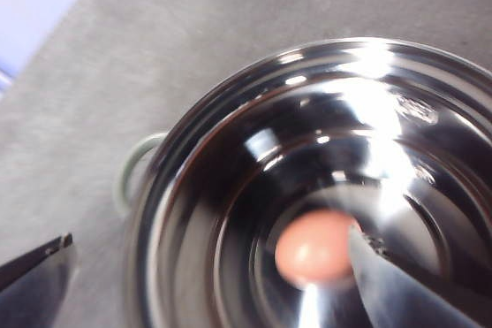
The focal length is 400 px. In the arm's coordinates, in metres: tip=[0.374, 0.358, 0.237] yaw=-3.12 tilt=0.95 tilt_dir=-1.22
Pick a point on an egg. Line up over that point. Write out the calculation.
Egg: pixel (315, 247)
Going straight down, the gripper lands at: (312, 317)
Gap right in the image ≈ 0.014 m
Gap up in the image ≈ 0.036 m
Image right, in the arm's axes = (cos(yaw), sin(yaw)) = (cos(-3.12), sin(-3.12)) = (-1.000, -0.022)
Image up, in the arm's axes = (-sin(yaw), cos(yaw)) = (0.022, -1.000)
Move = gap right · image right + gap up · image up = 0.014 · (-1.000, -0.022) + 0.036 · (0.022, -1.000) = (-0.013, -0.036) m
Goal = tip + move = (0.374, 0.358) + (-0.013, -0.036) = (0.361, 0.322) m
Length of the move = √((-0.013)² + (-0.036)²) = 0.038 m
Already lined up (within 0.02 m)? 0.038 ≥ 0.02, so no
